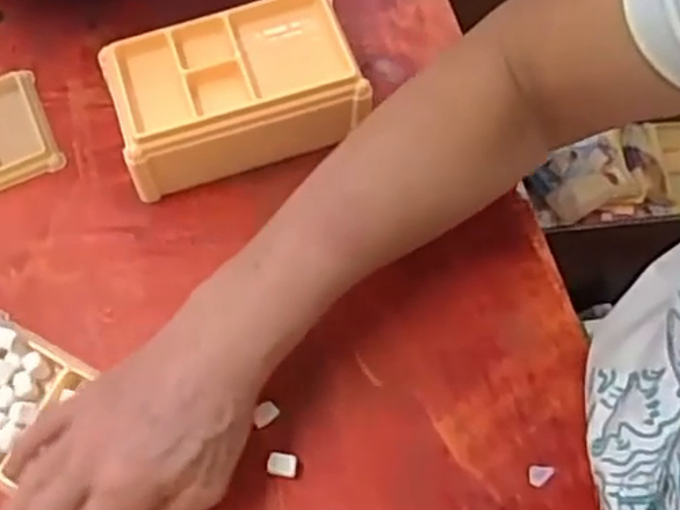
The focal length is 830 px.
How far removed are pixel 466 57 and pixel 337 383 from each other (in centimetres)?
17.4

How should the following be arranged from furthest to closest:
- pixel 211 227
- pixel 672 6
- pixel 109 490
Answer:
pixel 211 227 → pixel 109 490 → pixel 672 6

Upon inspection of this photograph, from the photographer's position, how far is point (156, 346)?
15.42 inches

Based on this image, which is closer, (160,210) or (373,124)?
(373,124)

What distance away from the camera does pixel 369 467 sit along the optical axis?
41.9cm

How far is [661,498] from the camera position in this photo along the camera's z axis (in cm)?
34.1

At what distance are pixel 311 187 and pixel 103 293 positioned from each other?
0.459ft

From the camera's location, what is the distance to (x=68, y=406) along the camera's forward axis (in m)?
0.392

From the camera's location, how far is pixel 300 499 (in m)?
0.410

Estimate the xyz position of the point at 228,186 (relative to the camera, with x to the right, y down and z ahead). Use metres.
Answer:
(-0.067, -0.041, 0.488)

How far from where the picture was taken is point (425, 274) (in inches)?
18.48

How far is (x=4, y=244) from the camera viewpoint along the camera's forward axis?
468mm

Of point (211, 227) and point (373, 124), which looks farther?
point (211, 227)

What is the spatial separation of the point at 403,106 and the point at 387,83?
125mm

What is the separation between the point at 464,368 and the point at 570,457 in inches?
2.59

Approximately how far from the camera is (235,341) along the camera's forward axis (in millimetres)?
376

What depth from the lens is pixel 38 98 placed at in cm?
51.2

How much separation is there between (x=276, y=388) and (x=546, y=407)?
13.7 centimetres

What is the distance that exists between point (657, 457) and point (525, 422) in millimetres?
86

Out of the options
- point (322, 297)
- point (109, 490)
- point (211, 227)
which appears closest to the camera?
point (109, 490)

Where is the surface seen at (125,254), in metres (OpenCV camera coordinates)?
(-0.125, 0.000, 0.469)

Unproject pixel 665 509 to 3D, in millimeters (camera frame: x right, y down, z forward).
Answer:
(123, 98, 335)

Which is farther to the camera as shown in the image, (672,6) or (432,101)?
(432,101)
